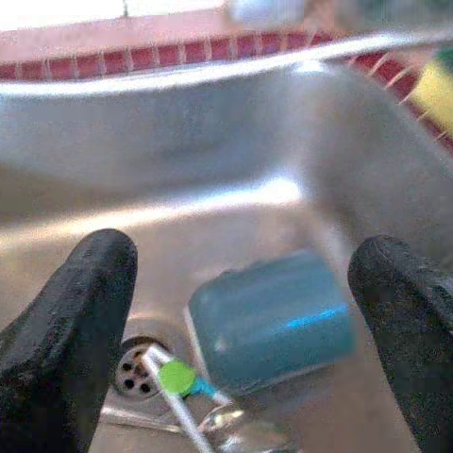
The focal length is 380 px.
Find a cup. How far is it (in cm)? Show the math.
Position in the image: (275, 315)
Edge pixels: (198, 346), (342, 296)
Size in the image = √((342 - 198)² + (346 - 296)²) = 152 px
Physical size ≈ 9.1 cm
Distance from the camera = focal length · physical size / size in the image = 380 · 9.1 / 152 = 22.8 cm
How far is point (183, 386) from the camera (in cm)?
26.5
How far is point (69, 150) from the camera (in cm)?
28.6
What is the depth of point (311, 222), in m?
0.335
